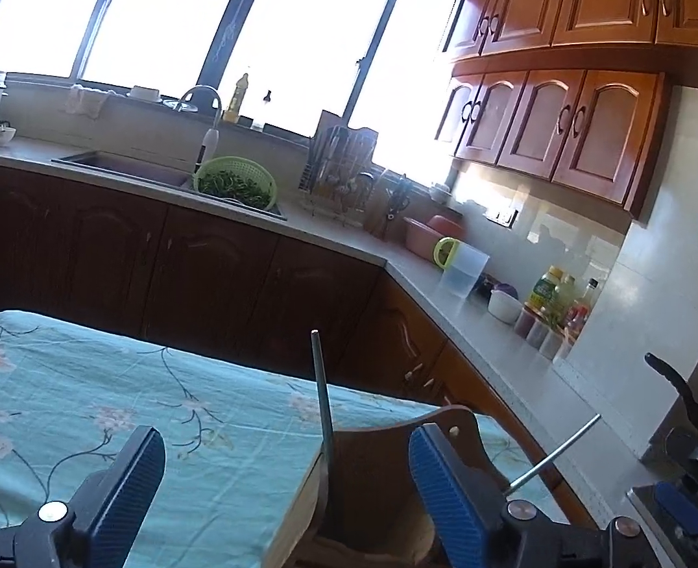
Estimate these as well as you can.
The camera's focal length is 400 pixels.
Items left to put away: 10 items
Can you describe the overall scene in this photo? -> This is a bright kitchen with a long counter running under the windows and along the right wall, with wooden cabinets above and below. A sink, a green basket of leafy greens, utensils and bottles sit along the counter. In the foreground, dark gripper fingers are in front of a surface covered with a floral blue cloth and a brown open container with two thin rods sticking out.
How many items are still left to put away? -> 10 items
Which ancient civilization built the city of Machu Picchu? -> Machu Picchu was built by the Inca.
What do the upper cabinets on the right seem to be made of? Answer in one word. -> Wood
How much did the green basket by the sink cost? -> The photo can't show what the basket cost, so I can't tell.
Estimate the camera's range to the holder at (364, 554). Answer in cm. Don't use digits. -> eighteen centimetres
